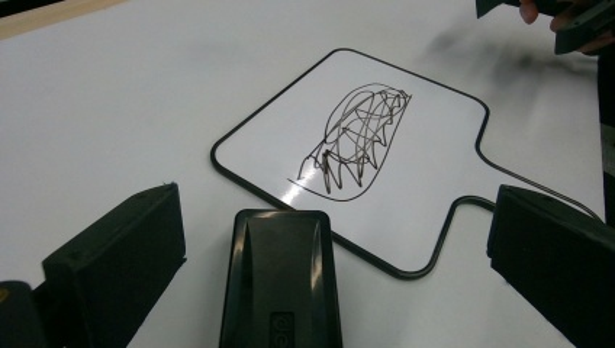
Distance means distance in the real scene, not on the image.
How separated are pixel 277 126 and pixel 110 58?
7.01 inches

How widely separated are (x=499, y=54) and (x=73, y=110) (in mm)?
430

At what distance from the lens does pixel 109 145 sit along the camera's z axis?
0.710ft

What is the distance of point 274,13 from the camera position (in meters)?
0.379

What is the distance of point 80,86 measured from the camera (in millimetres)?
256

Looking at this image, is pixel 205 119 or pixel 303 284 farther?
pixel 205 119

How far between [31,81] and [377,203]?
29.1 centimetres

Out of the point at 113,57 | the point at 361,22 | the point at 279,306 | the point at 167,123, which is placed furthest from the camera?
the point at 361,22

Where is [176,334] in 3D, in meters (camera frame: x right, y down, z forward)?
(-0.060, 0.075, 0.144)

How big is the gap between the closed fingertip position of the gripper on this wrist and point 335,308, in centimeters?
5.3

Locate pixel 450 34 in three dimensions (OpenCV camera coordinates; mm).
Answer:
(178, -172, 385)

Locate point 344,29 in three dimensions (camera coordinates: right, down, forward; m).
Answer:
(0.045, -0.169, 0.368)

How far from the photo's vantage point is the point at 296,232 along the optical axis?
0.152m

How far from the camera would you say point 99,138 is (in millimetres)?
220

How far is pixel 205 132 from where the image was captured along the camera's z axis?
0.763ft

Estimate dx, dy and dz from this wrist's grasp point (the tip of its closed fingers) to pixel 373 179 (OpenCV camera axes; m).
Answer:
(0.035, -0.003, 0.101)

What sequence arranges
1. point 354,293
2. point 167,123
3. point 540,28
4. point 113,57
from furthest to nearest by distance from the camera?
point 540,28, point 113,57, point 167,123, point 354,293

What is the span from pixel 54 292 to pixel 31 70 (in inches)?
11.88

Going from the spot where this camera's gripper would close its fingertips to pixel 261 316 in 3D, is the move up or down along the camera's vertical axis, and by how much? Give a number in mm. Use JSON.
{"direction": "down", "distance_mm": 51}

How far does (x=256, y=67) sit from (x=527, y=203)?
0.268m

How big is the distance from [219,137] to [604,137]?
35.1cm

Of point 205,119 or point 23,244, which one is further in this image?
point 205,119

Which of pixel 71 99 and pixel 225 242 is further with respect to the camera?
pixel 71 99

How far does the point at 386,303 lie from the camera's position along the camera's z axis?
16.1cm

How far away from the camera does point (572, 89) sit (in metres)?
0.323

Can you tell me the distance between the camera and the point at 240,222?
0.154 meters

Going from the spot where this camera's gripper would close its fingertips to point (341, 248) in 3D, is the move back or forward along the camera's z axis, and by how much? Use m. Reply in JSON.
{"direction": "forward", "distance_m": 0.067}
